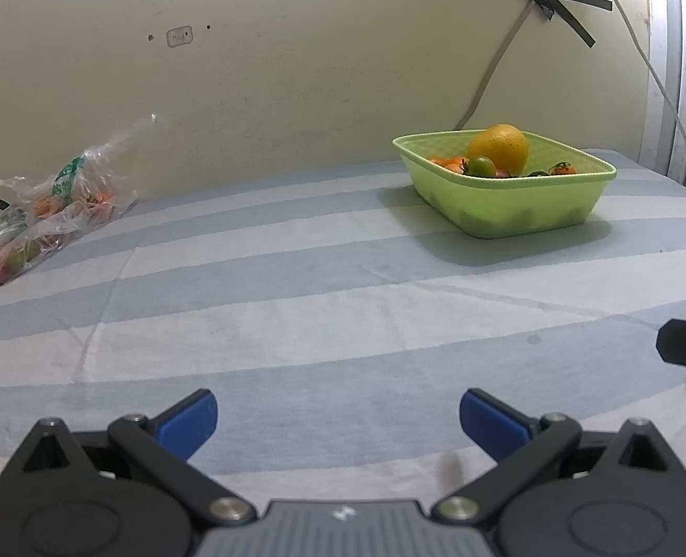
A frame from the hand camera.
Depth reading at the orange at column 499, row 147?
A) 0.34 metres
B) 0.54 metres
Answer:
A
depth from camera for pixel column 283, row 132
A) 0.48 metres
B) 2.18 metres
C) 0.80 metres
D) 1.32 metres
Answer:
A
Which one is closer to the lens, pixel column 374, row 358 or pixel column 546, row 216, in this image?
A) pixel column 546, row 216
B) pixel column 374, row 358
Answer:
B
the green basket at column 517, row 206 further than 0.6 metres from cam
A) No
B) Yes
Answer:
A
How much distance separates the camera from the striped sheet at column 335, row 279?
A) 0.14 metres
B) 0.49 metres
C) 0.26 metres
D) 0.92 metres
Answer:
C
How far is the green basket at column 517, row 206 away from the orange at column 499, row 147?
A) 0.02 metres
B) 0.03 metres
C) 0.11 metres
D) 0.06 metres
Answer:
C
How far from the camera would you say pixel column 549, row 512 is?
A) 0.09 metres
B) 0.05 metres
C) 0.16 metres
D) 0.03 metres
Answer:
B
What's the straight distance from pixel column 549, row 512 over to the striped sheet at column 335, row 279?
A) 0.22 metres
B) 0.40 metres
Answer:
A
